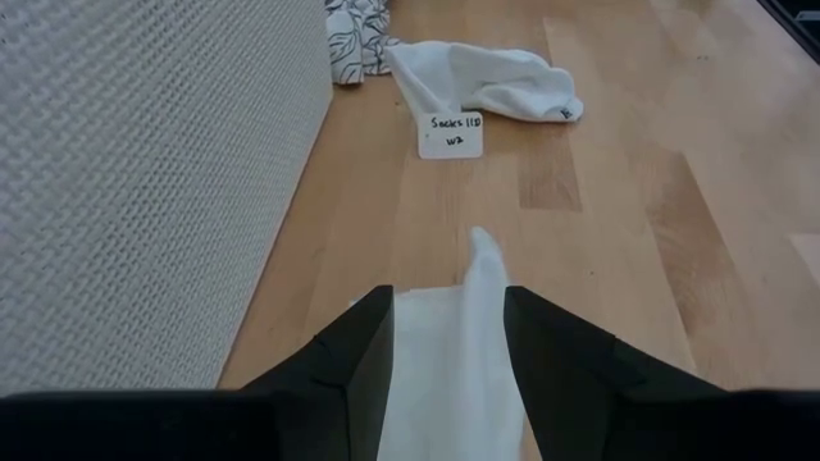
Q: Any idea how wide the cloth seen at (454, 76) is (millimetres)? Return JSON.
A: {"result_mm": 44}
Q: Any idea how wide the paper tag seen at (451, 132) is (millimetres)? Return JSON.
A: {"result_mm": 33}
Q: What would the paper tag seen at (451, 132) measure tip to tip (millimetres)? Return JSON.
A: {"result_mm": 49}
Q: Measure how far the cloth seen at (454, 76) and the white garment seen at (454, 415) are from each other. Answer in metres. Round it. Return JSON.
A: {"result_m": 0.25}
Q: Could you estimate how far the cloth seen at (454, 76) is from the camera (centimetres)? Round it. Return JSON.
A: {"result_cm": 32}
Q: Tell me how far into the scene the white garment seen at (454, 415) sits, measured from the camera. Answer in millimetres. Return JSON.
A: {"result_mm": 187}
